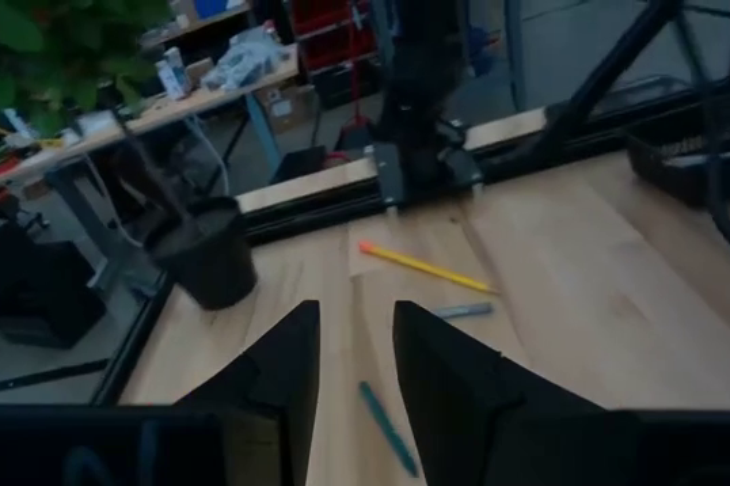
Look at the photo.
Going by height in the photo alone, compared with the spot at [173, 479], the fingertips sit higher.
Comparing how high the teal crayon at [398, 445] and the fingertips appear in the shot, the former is lower.
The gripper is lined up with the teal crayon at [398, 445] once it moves 4.1 cm right and 18.0 cm down.
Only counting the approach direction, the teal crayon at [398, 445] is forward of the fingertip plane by 14.5 cm.
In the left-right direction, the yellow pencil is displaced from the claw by 4.0 cm right.
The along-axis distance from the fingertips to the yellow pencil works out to 38.9 cm.
